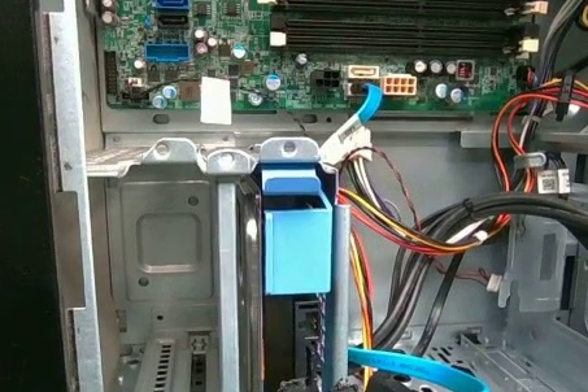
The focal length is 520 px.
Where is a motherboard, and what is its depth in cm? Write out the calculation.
Position in the image: (300, 3)
Endpoints: (96, 9), (540, 9)
Span in pixels = 540 - 96 = 444 px
True span ≈ 24.0 cm
Distance from the camera = focal length · true span / span in pixels = 520 · 24.0 / 444 = 28.1 cm
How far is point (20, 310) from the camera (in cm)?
13.2
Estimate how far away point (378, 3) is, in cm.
28.1
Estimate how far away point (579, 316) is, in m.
0.293
